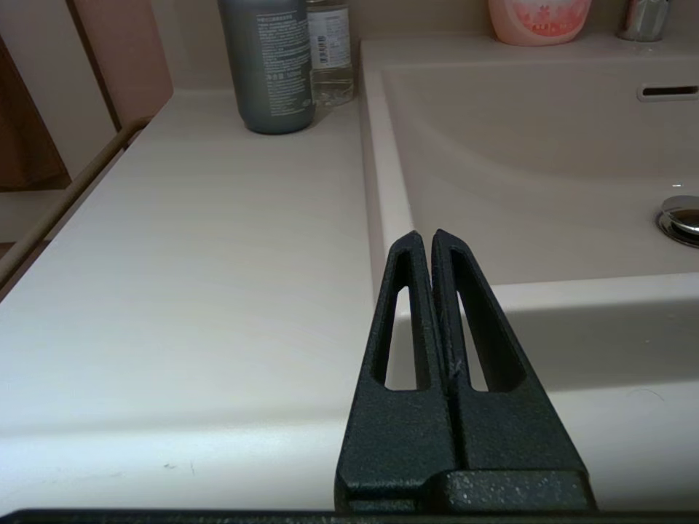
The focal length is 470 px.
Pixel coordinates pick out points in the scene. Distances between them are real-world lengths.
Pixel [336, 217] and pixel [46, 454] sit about 21.8 cm from each other.
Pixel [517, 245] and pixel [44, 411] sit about 33.6 cm from each other.
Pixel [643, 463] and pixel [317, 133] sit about 38.5 cm from each other.
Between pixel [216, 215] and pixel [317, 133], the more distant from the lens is pixel [317, 133].
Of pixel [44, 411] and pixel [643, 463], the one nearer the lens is pixel [643, 463].
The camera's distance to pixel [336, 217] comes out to 35.1 cm.
